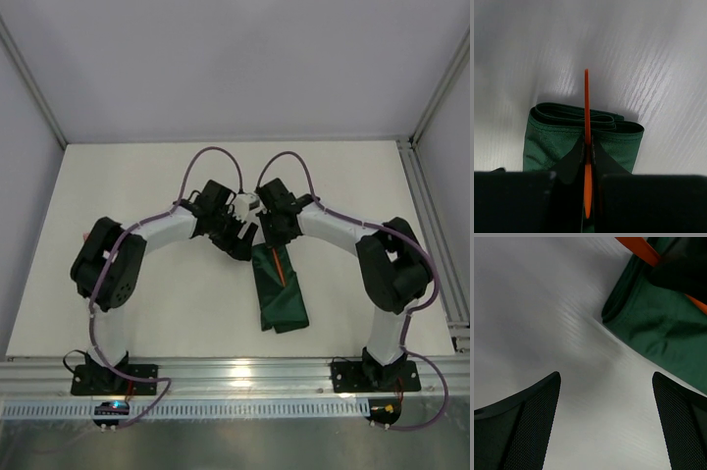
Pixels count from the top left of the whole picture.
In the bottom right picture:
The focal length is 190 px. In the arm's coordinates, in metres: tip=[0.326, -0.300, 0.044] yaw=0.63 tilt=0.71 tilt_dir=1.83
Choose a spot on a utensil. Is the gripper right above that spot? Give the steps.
Utensil: at (641, 246)
Where the gripper would land: (597, 368)
Error right in the image ≈ 0.013 m
Error up in the image ≈ 0.088 m
Image right, in the arm's axes = (cos(yaw), sin(yaw)) = (cos(0.63), sin(0.63)) = (0.808, 0.589)
Image up, in the arm's axes = (-sin(yaw), cos(yaw)) = (-0.589, 0.808)
Move = error right × image right + error up × image up = 0.013 × (0.808, 0.589) + 0.088 × (-0.589, 0.808) = (-0.041, 0.079) m
Goal = tip + move = (0.326, -0.300) + (-0.041, 0.079) = (0.285, -0.221) m
Length of the move = √((-0.041)² + 0.079²) = 0.089 m
Lined up (within 0.02 m)? 0.089 ≥ 0.02, so no
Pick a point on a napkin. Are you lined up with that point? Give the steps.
Napkin: at (683, 344)
Where the gripper would land: (597, 368)
Error right in the image ≈ 0.082 m
Error up in the image ≈ 0.021 m
Image right, in the arm's axes = (cos(yaw), sin(yaw)) = (cos(0.63), sin(0.63)) = (0.808, 0.589)
Image up, in the arm's axes = (-sin(yaw), cos(yaw)) = (-0.589, 0.808)
Move = error right × image right + error up × image up = 0.082 × (0.808, 0.589) + 0.021 × (-0.589, 0.808) = (0.054, 0.065) m
Goal = tip + move = (0.326, -0.300) + (0.054, 0.065) = (0.380, -0.235) m
Length of the move = √(0.054² + 0.065²) = 0.085 m
Lined up (within 0.02 m)? 0.085 ≥ 0.02, so no
